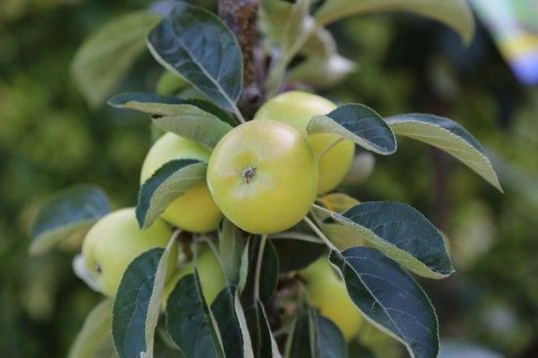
- camera range to the green leaf near (400, 236): 70.8 cm
- the ripe apple near (263, 176) grip opening: 6.5 cm
- the green leaf near (400, 236) measured length: 8.0 cm
